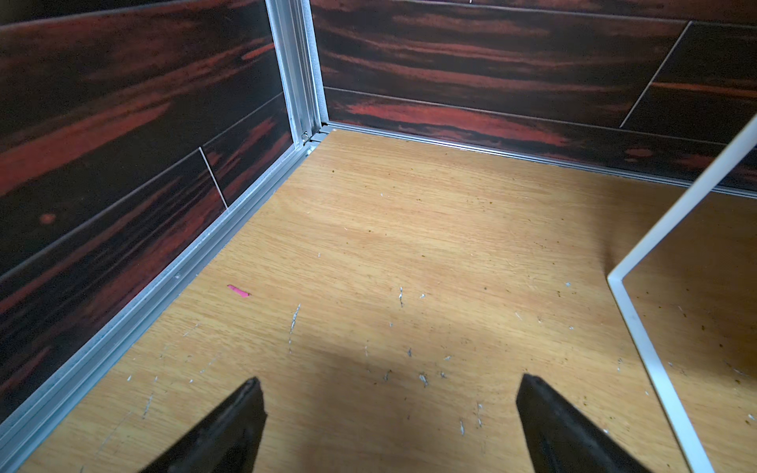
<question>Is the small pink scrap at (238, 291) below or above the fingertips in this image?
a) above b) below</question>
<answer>a)</answer>
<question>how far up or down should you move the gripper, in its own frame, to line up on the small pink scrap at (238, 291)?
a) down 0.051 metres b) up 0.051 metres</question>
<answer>a)</answer>
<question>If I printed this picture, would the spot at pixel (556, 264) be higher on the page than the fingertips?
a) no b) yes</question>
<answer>b)</answer>
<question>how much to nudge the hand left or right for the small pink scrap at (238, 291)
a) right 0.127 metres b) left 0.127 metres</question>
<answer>b)</answer>
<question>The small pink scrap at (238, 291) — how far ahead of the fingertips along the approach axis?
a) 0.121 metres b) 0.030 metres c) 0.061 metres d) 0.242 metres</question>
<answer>a)</answer>
